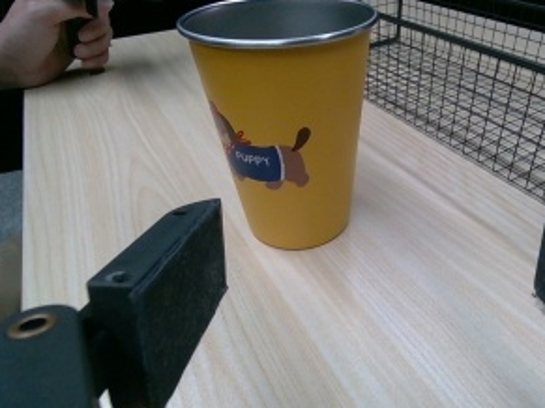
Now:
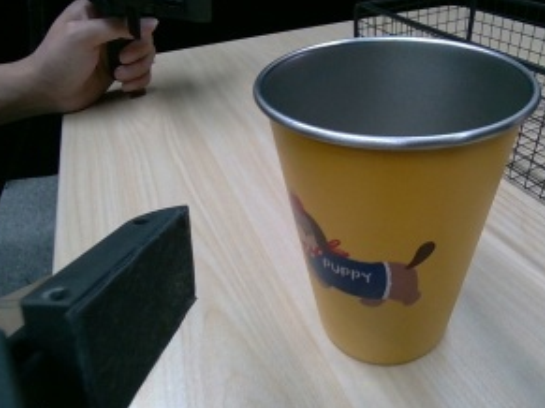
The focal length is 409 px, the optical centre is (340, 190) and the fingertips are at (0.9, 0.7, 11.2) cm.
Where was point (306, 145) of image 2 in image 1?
[215, 55]
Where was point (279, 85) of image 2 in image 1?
[198, 22]
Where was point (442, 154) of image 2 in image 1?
[313, 52]
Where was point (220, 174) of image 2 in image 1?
[171, 132]
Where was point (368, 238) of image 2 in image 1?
[263, 127]
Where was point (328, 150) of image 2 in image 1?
[231, 56]
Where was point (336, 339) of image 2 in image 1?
[257, 232]
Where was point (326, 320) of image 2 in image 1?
[249, 216]
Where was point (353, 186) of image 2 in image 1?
[246, 82]
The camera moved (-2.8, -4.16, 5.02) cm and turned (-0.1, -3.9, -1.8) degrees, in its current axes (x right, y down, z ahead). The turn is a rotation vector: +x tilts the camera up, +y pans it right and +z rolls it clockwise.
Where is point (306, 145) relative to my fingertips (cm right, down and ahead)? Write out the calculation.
Same point in image 1: (215, 55)
Lens distortion: small
Corrected for the turn = (215, 55) rotated by (0.1, 3.9, 1.8) degrees = (249, 53)
Disparity in y = 53 - 145 = -92 px
Pixels from centre = 53 - 190 = -137 px
Depth = (focal length * move down - pixels from centre * move ahead) / disparity = (409 * (-4.16) - (-137) * 5.02) / (-92) = (-1701.44 - (-687.74)) / (-92) = -1013.7 / (-92) = 11.0 cm
Right of the camera = (x - centre x) * depth / focal length = (306 - 340) * 11.0 / 409 = -0.9 cm
Down from the camera = (y - centre y) * depth / focal length = (145 - 190) * 11.0 / 409 = -1.2 cm
Offset = (right, down, depth) - fingertips = (-0.9, -1.2, 11.0) - (0.9, 0.7, 11.2) = (-1.8, -1.9, -0.2) cm
Between the fingers? no
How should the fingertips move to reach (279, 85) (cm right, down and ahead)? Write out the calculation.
Same point in image 1: (198, 22)
Lens distortion: small
Corrected for the turn = (198, 22) rotated by (0.1, 3.9, 1.8) degrees = (234, 21)
Disparity in y = 21 - 85 = -64 px
Pixels from centre = 21 - 190 = -169 px
Depth = (focal length * move down - pixels from centre * move ahead) / disparity = (409 * (-4.16) - (-169) * 5.02) / (-64) = (-1701.44 - (-848.38)) / (-64) = -853.06 / (-64) = 13.3 cm
Right of the camera = (x - centre x) * depth / focal length = (279 - 340) * 13.3 / 409 = -2.0 cm
Down from the camera = (y - centre y) * depth / focal length = (85 - 190) * 13.3 / 409 = -3.4 cm
Offset = (right, down, depth) - fingertips = (-2.0, -3.4, 13.3) - (0.9, 0.7, 11.2) = (-2.9, -4.1, 2.1) cm
Between the fingers? no
